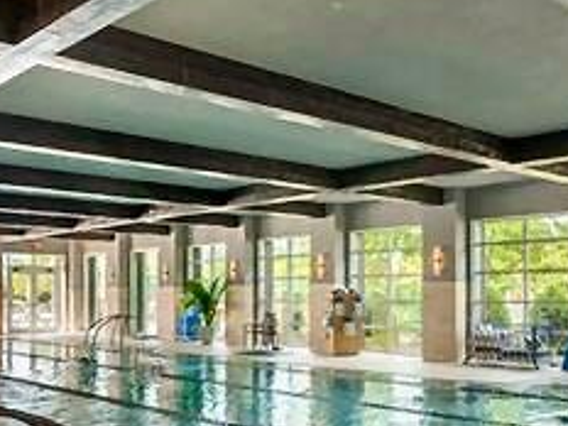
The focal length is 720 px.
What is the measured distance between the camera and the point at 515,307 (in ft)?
39.4

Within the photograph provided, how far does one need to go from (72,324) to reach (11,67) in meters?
19.1

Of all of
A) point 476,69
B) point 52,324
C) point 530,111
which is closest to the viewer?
point 476,69

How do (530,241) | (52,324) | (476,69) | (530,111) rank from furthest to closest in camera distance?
(52,324), (530,241), (530,111), (476,69)

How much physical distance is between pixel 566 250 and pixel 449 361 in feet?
8.79

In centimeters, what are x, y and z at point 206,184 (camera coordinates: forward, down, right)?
(1231, -41, -125)

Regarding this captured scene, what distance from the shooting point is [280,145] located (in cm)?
900

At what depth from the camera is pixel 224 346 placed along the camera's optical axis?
53.2 feet

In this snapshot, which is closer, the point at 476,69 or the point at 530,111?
the point at 476,69

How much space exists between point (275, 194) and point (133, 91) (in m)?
5.25

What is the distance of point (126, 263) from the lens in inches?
801

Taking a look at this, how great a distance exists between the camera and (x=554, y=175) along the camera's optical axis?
31.2ft

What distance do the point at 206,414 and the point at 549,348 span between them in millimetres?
6579

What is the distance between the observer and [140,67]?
17.6ft

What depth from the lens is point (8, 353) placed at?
14753 millimetres

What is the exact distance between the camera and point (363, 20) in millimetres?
4986

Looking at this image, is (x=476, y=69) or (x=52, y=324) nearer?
(x=476, y=69)

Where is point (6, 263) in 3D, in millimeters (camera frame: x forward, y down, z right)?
(21604, 1575, -8048)

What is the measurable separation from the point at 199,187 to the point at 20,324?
41.9ft

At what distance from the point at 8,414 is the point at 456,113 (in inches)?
219

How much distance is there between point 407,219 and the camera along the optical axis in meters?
13.4

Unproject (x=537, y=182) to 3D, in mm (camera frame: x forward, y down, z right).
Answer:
(11423, -449, 4052)
